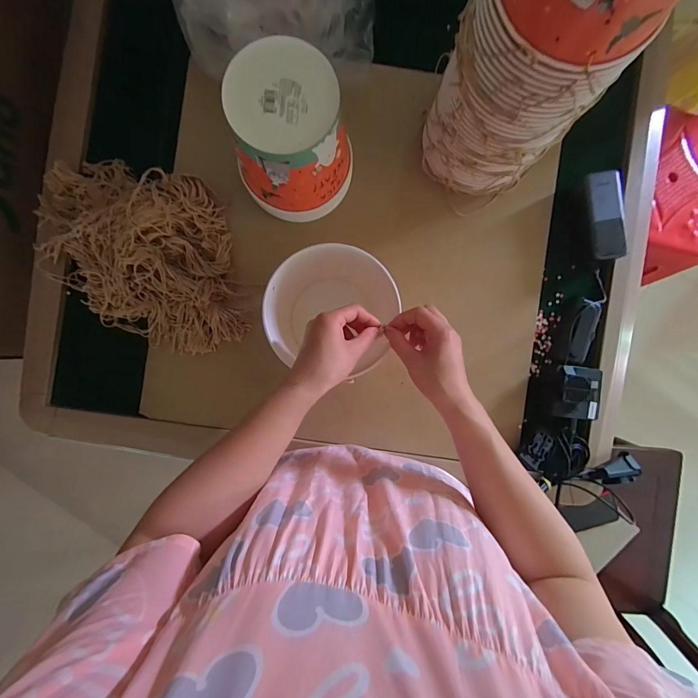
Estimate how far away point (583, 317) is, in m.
0.55
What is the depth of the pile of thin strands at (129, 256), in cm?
51.2
